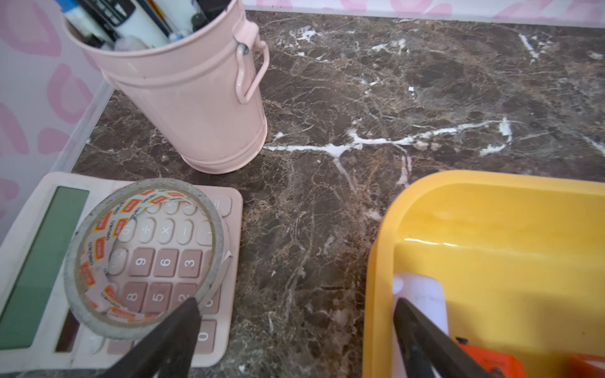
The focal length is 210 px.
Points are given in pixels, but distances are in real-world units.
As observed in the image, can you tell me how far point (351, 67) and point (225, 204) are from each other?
202 mm

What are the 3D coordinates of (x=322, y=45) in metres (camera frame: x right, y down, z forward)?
(0.032, -0.164, 0.260)

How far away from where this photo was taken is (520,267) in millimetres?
161

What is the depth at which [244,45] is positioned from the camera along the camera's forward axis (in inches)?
4.82

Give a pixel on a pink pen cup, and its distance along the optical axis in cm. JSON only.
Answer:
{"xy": [196, 97], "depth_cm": 12.5}

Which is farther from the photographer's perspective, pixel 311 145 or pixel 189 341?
pixel 311 145

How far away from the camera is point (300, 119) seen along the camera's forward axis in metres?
0.220

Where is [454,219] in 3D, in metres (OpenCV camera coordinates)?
(0.111, 0.021, 0.149)

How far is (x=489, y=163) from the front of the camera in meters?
0.198

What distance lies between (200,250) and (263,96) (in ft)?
0.526

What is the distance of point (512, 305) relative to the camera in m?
0.153

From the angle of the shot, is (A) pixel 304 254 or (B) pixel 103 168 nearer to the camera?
(A) pixel 304 254

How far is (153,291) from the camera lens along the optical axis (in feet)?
0.478

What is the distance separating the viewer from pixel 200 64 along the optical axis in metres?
0.111

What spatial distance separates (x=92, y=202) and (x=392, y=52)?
0.328 m

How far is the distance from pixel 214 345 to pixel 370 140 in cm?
20.3

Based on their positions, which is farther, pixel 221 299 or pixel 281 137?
pixel 281 137

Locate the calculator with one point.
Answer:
(39, 261)

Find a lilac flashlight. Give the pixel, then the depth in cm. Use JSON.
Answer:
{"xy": [420, 294], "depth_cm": 12.8}

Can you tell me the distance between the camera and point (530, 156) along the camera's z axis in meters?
0.200
